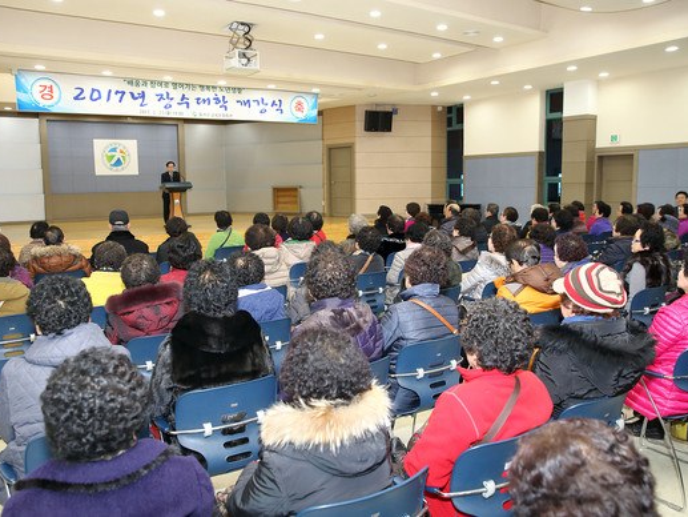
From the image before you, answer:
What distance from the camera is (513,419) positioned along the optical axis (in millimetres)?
1785

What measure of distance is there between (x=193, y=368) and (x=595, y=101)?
1195 cm

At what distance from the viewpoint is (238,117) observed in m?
10.0

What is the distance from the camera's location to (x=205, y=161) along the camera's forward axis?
54.0 ft

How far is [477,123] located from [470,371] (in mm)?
13265

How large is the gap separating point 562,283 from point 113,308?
8.10 ft

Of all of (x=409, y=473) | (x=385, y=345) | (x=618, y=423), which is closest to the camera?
(x=409, y=473)

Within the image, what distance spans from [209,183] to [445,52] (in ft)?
28.2

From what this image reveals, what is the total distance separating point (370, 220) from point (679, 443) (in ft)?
37.4

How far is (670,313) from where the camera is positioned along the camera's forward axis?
284 cm

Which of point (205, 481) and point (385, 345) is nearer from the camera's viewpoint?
point (205, 481)

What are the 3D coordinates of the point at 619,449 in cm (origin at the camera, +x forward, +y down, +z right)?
(90, 32, 46)

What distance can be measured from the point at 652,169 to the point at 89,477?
12.3 m

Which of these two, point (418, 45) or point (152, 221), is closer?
point (418, 45)

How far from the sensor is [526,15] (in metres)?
9.24

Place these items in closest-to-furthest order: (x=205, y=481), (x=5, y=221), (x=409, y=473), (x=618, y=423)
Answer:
(x=205, y=481), (x=409, y=473), (x=618, y=423), (x=5, y=221)

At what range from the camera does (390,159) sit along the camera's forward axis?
15000 mm

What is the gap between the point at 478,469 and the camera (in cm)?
171

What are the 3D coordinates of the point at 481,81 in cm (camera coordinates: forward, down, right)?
(1161, -381, 296)

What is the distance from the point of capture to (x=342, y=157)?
597 inches

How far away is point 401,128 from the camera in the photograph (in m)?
15.0

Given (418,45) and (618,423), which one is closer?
(618,423)

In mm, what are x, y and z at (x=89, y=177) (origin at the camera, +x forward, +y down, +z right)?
(14486, -2186, -6902)
